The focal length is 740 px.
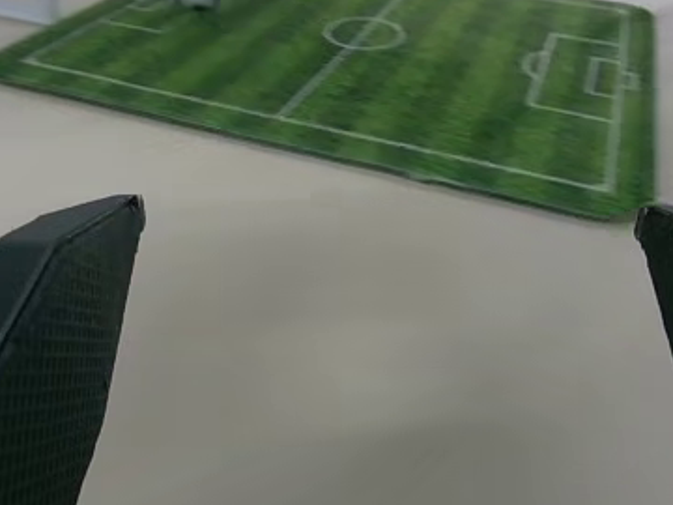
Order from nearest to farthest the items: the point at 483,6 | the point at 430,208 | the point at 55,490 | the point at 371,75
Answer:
the point at 55,490, the point at 430,208, the point at 371,75, the point at 483,6

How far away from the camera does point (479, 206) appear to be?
8.03 inches

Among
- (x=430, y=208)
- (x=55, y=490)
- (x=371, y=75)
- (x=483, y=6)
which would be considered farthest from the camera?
(x=483, y=6)

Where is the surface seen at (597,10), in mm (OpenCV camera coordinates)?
(123, -114, 336)

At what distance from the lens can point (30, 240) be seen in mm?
76

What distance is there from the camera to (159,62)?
265mm

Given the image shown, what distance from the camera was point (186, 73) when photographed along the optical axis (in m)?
0.260

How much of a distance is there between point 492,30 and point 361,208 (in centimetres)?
14.7

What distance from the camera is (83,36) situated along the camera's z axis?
0.919 ft

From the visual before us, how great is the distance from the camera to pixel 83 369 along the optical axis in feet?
0.260

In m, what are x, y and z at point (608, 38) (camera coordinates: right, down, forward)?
(0.117, -0.092, 0.307)

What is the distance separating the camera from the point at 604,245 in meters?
0.192

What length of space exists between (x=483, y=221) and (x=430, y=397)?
0.214 ft

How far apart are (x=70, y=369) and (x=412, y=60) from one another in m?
0.226

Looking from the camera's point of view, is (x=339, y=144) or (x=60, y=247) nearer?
(x=60, y=247)

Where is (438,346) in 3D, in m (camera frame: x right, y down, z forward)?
(0.022, 0.020, 0.160)

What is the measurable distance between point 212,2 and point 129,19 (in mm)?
36

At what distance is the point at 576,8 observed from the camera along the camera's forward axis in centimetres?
33.4

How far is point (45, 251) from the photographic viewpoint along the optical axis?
0.242ft

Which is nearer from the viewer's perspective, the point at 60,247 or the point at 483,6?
the point at 60,247

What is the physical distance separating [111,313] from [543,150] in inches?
6.63

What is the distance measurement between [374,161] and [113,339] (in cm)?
13.9

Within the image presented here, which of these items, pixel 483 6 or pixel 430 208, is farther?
pixel 483 6
